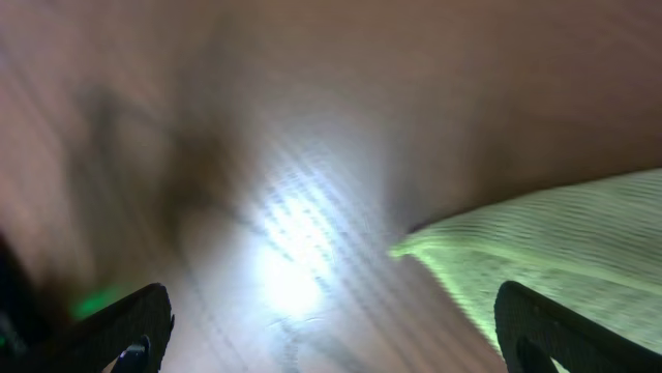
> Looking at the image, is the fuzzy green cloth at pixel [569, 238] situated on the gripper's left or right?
right
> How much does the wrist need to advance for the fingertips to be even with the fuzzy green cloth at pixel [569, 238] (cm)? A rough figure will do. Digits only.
4
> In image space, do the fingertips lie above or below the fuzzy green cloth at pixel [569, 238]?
below
